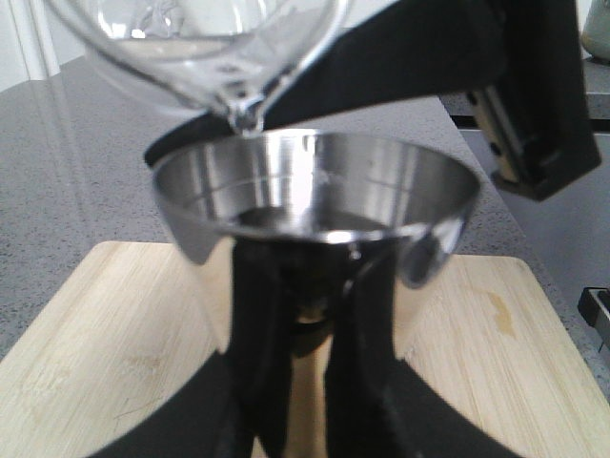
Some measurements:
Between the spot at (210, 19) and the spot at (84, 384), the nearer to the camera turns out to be the spot at (210, 19).
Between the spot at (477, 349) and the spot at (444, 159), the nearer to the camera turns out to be the spot at (444, 159).
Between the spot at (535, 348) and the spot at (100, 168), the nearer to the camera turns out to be the spot at (535, 348).
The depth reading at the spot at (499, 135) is 11.2 centimetres.
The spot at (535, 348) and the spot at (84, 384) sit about 21.3 centimetres from each other.
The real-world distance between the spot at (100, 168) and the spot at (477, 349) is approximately 38.0 centimetres.
